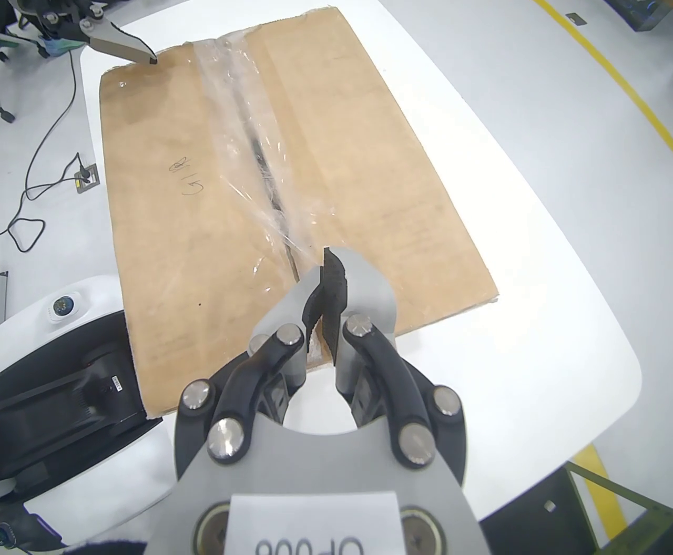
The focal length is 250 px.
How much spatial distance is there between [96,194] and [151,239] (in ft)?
4.13

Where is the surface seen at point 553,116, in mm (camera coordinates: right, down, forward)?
(1151, -778, 1121)

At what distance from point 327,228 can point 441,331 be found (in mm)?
237

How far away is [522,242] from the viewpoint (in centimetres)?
34.3

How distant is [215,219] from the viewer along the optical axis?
6.83 inches

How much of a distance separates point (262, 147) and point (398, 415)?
19.5 cm

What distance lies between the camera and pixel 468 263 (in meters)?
0.17

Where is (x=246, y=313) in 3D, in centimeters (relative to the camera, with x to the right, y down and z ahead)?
(-4.7, 2.5, 15.4)

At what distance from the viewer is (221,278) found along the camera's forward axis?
0.530 ft

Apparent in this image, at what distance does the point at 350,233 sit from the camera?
16.7 centimetres

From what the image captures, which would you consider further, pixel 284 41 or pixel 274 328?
pixel 284 41

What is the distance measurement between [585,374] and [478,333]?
0.16 m

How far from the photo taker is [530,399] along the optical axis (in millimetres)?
297

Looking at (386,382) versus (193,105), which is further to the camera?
(193,105)

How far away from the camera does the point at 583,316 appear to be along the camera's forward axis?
31.7 cm

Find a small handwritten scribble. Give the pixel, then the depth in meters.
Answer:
(184,175), 0.184 meters

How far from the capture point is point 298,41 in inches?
8.89

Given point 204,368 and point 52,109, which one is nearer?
point 204,368
